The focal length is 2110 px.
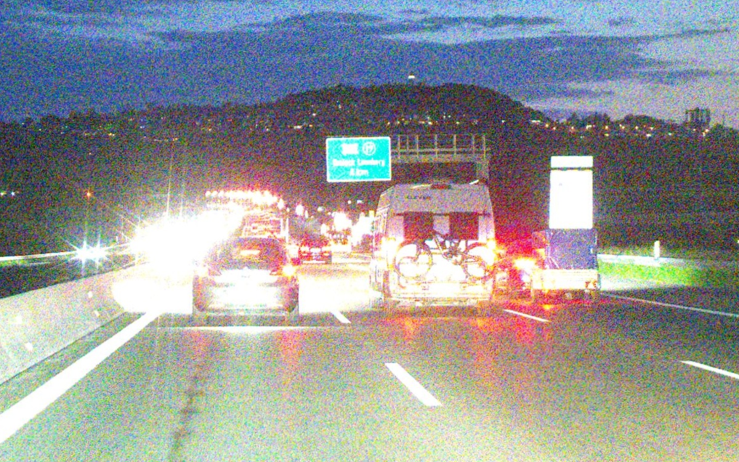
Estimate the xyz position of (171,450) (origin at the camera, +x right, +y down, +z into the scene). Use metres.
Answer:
(-1.38, 1.52, 14.64)

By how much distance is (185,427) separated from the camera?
1639 cm

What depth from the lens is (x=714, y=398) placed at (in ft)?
63.1

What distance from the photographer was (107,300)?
34.9m

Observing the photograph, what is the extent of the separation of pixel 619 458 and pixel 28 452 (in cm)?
405

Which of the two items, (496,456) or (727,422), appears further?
(727,422)

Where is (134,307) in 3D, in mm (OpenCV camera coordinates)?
(-4314, 1382, 38585)

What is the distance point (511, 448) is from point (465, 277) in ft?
74.9

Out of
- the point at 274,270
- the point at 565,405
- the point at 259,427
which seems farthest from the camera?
the point at 274,270

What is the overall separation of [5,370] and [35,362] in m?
2.07

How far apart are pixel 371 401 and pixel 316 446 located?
13.0 ft

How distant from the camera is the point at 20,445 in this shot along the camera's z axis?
1489 cm

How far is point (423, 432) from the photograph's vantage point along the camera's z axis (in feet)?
53.0

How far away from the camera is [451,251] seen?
37.4 meters

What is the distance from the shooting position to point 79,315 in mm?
29658

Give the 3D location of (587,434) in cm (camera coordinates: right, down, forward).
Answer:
(164, 152, 1594)

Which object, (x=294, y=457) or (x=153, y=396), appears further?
(x=153, y=396)

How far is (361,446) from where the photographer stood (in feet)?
49.1

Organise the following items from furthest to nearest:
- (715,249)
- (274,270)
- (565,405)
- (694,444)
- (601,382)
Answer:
(715,249) > (274,270) > (601,382) > (565,405) > (694,444)

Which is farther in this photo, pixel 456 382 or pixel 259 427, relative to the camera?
pixel 456 382

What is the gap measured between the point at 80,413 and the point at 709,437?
526cm

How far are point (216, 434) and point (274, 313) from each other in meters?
18.0

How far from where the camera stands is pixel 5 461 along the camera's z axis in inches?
547
